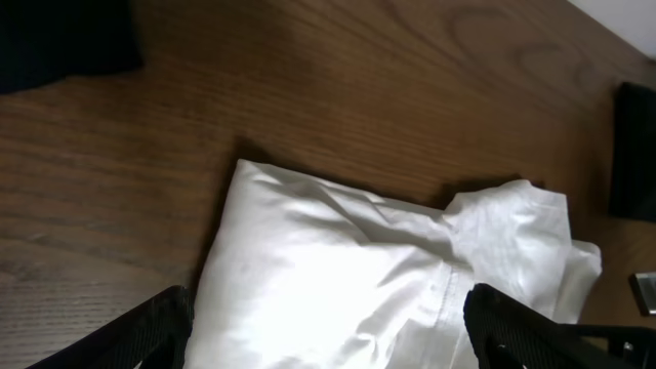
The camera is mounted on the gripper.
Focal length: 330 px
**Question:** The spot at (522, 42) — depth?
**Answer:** Roughly 39 centimetres.

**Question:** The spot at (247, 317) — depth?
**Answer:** Roughly 20 centimetres.

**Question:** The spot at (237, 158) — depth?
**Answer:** Roughly 23 centimetres.

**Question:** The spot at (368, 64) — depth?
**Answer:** Roughly 28 centimetres.

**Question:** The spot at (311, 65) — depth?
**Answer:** Roughly 26 centimetres.

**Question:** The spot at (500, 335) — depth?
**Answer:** Roughly 8 centimetres.

